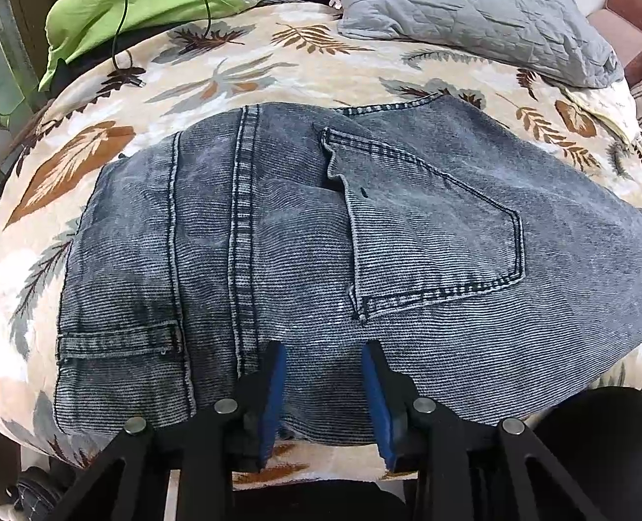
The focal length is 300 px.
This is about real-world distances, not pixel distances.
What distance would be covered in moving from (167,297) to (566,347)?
20.5 cm

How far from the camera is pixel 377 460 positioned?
0.137 metres

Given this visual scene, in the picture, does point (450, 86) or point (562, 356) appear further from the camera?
point (450, 86)

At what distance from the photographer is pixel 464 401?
0.110 m

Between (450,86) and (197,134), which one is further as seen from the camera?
(450,86)

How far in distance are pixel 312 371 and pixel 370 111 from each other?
185 mm

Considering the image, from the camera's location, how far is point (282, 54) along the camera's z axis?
32.6cm

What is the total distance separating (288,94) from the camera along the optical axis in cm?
25.4

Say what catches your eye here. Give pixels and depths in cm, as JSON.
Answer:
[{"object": "jeans", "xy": [322, 249], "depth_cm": 13.2}, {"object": "leaf-print blanket", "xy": [234, 78], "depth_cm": 29.2}]

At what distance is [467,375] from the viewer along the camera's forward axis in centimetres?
11.6

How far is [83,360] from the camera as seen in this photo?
0.313 ft

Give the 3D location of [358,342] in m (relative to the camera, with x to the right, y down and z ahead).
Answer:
(0.015, 0.034, 0.120)

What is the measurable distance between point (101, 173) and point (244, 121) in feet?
0.328

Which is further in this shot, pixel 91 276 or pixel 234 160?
pixel 234 160

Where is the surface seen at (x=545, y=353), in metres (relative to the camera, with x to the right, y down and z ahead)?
(0.118, 0.047, 0.120)

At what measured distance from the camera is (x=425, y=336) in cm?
12.3

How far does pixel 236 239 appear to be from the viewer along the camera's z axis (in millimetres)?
131

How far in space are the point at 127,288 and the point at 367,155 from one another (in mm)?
148
